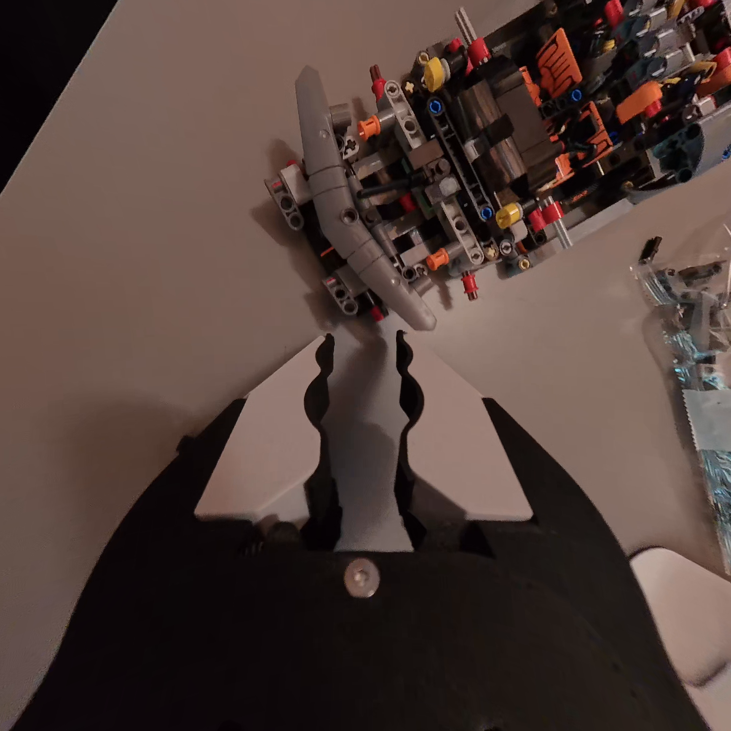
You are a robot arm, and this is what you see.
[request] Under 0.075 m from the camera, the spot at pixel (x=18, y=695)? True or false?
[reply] False
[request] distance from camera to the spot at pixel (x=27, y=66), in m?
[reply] 0.134 m
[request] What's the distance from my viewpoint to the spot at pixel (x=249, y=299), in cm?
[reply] 15.4 cm
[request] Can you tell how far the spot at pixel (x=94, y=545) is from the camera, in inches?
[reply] 5.8 in
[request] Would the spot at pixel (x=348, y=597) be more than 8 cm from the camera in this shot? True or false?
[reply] False
